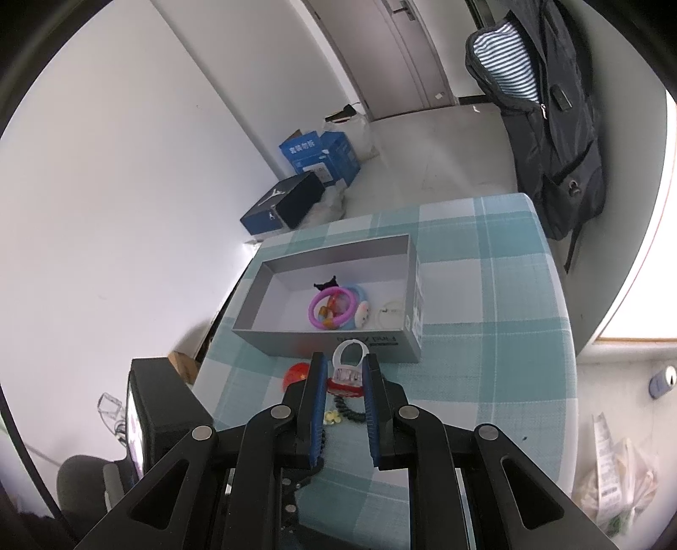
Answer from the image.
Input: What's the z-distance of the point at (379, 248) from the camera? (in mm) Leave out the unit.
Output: 247
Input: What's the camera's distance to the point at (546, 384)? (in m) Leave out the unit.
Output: 0.150
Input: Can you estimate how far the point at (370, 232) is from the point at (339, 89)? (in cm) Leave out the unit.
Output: 223.3
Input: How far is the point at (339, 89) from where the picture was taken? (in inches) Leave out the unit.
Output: 70.0
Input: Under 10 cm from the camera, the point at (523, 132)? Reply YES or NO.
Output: NO.
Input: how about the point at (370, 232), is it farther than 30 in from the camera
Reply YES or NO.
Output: NO.
